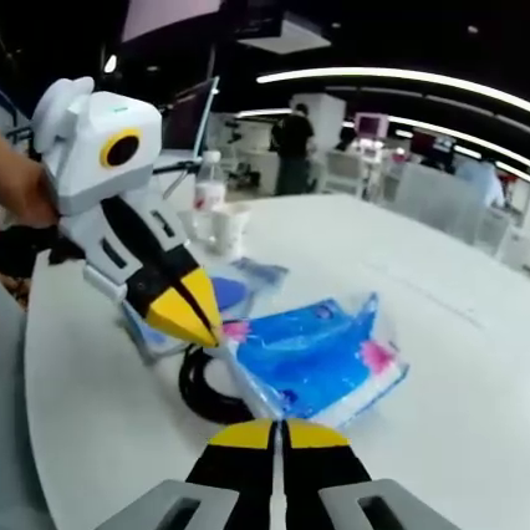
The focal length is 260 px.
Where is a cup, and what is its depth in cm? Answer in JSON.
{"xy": [230, 217], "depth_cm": 40.8}
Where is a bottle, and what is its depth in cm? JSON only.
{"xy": [210, 181], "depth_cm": 44.8}
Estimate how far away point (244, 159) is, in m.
4.503
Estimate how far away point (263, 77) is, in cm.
401.3
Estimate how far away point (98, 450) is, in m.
0.154
